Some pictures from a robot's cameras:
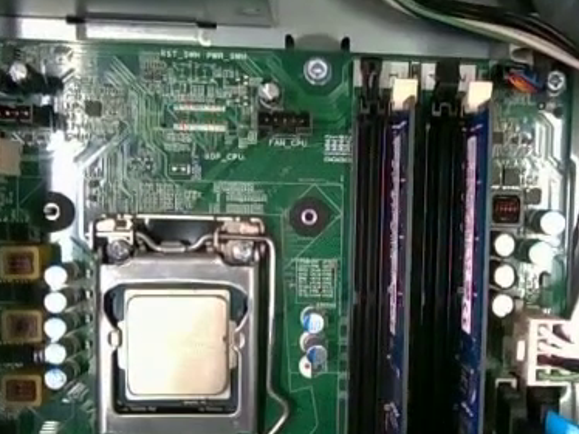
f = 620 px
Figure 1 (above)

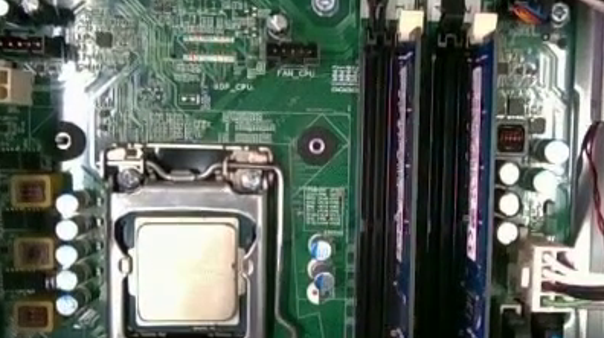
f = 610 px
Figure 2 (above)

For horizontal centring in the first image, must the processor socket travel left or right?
right
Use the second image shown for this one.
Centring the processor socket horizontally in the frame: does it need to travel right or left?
right
